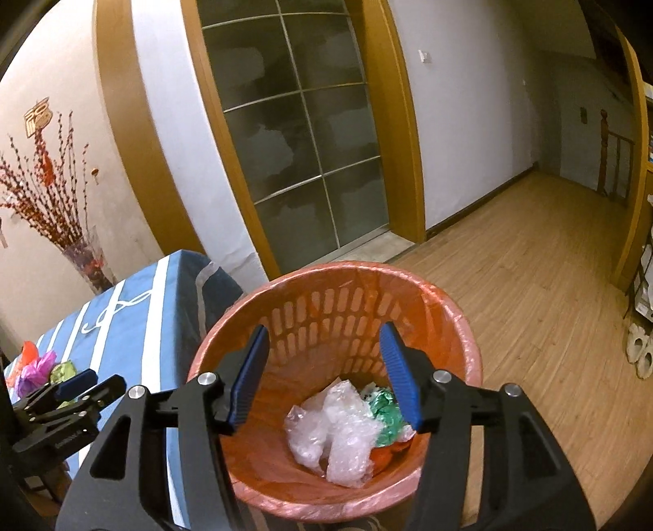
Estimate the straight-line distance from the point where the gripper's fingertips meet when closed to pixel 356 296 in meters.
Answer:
0.20

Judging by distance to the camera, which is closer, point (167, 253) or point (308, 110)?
point (167, 253)

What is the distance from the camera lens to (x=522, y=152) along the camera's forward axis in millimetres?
2056

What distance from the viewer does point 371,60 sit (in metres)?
1.09

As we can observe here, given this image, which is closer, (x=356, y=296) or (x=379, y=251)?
(x=356, y=296)

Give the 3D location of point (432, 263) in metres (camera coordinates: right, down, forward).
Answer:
(0.647, -0.011, 1.433)

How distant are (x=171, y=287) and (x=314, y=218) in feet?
3.92

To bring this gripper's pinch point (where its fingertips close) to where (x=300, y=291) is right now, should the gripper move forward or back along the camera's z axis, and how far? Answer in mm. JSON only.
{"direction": "forward", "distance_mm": 200}

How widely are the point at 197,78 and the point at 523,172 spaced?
3347 mm

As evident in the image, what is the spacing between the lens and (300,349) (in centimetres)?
36.5

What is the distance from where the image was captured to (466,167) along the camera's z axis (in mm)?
1596

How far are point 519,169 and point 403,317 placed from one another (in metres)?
3.06

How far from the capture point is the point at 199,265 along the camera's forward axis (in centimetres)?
53.4

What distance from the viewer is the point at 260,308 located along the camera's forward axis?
1.025 feet

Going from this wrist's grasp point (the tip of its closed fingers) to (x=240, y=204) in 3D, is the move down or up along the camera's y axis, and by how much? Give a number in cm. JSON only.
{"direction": "up", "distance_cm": 27.8}

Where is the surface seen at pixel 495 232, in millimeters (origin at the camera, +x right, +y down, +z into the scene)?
(1244, -244, 1540)

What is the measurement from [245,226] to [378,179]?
100.3 cm

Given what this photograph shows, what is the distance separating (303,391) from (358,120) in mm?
1477

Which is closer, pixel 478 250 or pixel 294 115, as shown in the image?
pixel 294 115

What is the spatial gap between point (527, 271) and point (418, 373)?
1.59m

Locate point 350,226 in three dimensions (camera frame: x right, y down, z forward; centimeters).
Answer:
(16.1, -26.0, 165.2)

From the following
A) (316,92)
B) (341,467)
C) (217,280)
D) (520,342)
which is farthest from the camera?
(316,92)

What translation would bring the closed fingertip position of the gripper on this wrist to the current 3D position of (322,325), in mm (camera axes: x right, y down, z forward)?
(-6, 50, 231)

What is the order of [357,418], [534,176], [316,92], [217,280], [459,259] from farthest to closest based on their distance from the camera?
[534,176] → [459,259] → [316,92] → [217,280] → [357,418]

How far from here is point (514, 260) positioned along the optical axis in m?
1.26

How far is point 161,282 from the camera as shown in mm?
386

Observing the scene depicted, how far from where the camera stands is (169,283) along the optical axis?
1.233 feet
